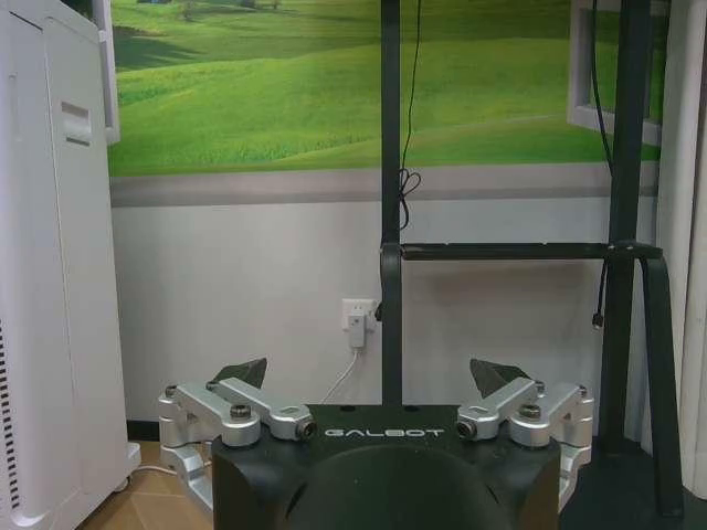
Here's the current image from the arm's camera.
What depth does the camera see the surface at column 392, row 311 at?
Approx. 869mm.
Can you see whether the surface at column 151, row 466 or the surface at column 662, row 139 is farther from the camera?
The surface at column 151, row 466.
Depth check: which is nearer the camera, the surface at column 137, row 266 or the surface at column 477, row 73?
The surface at column 477, row 73.
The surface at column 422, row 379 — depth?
Approx. 1162mm.
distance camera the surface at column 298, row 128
Approx. 1122mm.
